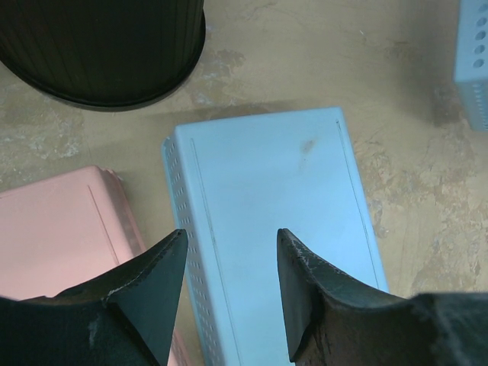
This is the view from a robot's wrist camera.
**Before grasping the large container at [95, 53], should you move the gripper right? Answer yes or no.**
No

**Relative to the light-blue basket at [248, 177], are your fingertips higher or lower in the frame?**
Lower

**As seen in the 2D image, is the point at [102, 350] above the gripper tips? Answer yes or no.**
No

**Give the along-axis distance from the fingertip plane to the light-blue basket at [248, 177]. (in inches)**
4.6in

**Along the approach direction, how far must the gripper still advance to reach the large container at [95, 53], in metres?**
0.169m

